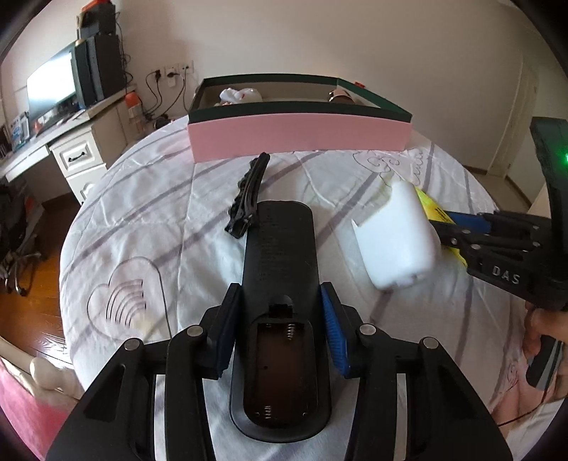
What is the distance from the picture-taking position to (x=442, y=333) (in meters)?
0.098

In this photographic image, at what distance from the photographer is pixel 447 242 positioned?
0.134 meters

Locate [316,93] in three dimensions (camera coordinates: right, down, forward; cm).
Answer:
(7.9, -29.0, 38.4)

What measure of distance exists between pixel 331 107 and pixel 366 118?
49 millimetres

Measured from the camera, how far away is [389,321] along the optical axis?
108 millimetres

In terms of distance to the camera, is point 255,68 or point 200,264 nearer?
point 200,264

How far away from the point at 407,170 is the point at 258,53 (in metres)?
1.187

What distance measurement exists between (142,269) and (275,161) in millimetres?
158

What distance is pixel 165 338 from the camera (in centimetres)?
9.6

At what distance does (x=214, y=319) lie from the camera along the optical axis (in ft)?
0.272

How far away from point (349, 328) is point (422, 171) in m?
0.247

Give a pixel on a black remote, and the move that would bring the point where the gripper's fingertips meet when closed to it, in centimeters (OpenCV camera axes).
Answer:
(282,279), offset (0.2, -1.1, -1.9)

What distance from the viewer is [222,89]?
0.337 meters

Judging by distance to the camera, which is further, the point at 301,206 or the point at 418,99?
the point at 418,99

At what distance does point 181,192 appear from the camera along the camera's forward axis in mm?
177

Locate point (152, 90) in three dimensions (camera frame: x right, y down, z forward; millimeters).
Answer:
(-733, -835, 915)

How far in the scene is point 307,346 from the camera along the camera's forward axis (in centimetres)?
8.3

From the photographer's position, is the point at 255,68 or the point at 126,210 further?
the point at 255,68
